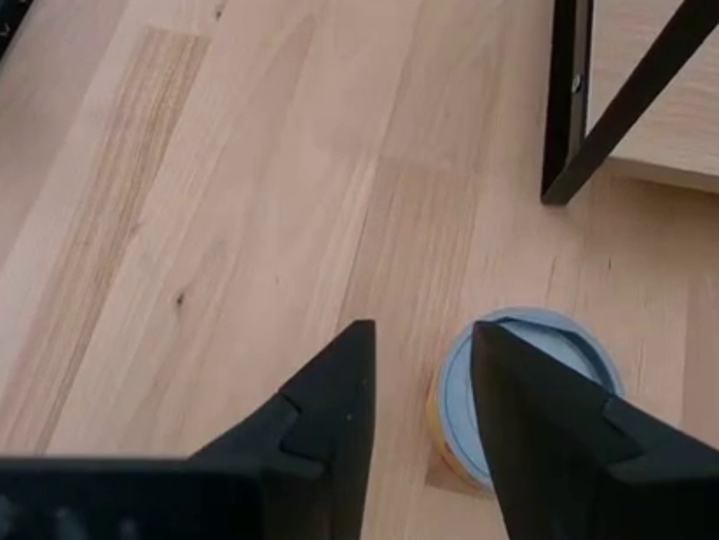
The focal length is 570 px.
[request] The spot at (700, 90) vs the spot at (171, 107): is the first one nearer the camera? Write 1 for yes and 0 for no.
[reply] 1
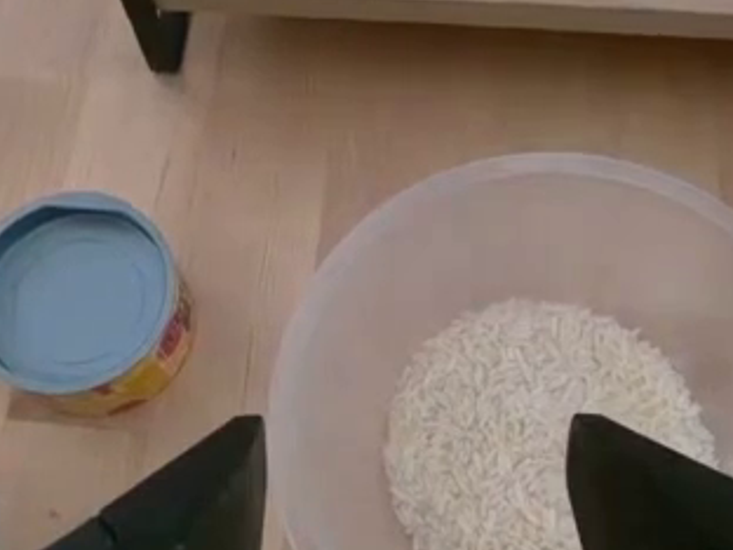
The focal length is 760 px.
[request] The spot at (506, 299) vs the spot at (104, 64): is the first one nearer the camera? Write 1 for yes and 0 for no.
[reply] 1
